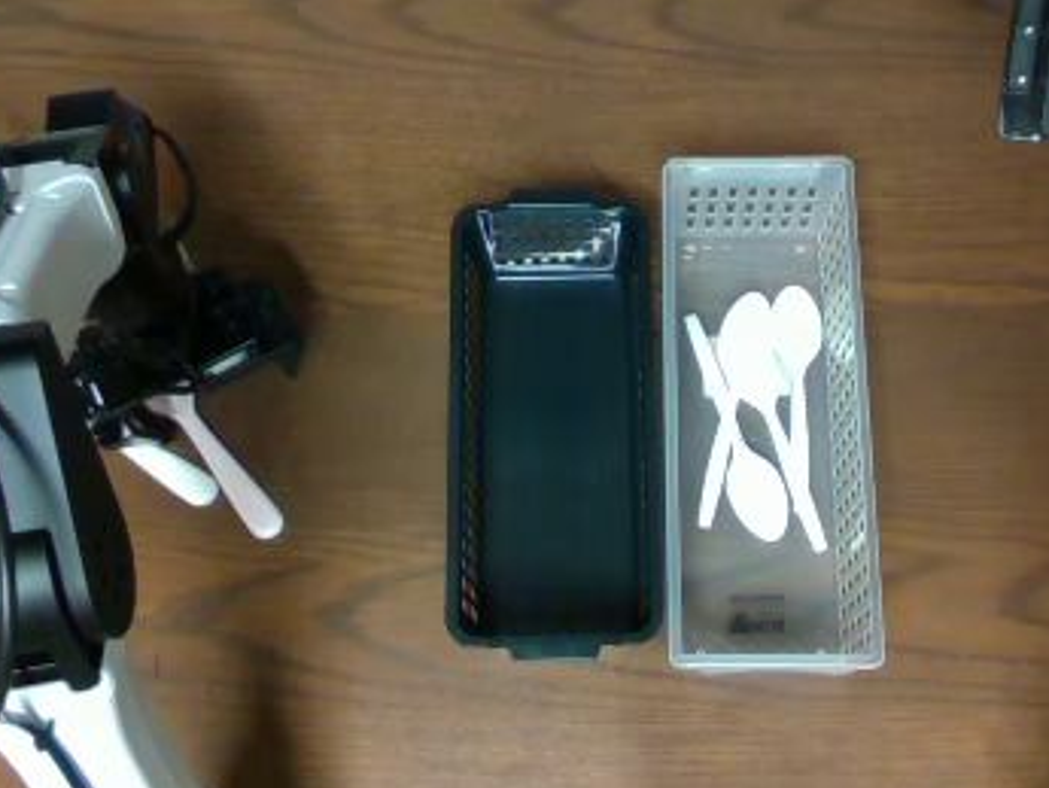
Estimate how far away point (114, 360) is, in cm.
84.9
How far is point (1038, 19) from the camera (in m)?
0.613
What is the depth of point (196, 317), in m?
0.824
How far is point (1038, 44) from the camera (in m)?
0.615
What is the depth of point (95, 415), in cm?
86.2
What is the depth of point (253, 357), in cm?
85.3
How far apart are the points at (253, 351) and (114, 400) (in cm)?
8.8
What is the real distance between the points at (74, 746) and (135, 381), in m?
0.320
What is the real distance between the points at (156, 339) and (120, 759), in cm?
29.0
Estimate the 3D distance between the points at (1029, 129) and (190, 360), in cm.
49.6
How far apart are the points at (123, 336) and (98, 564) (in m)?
0.293
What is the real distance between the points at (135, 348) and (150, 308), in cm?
3.7
